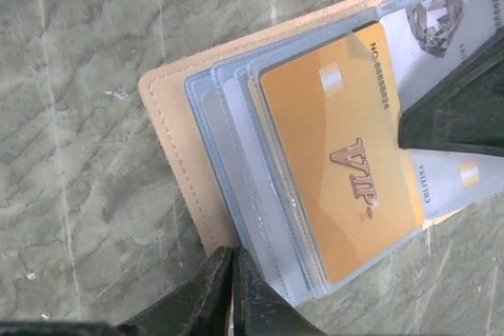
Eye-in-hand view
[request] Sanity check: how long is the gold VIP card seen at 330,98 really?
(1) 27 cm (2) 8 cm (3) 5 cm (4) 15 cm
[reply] (2)
